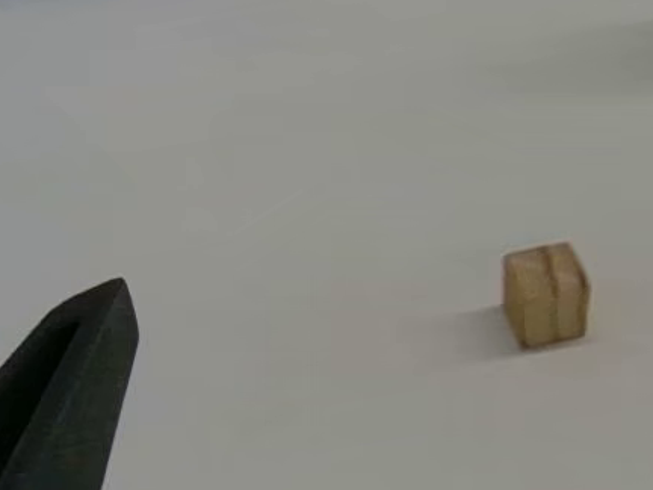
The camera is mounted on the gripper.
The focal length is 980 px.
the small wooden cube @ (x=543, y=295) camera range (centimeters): 34
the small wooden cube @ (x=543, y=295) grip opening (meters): 0.03
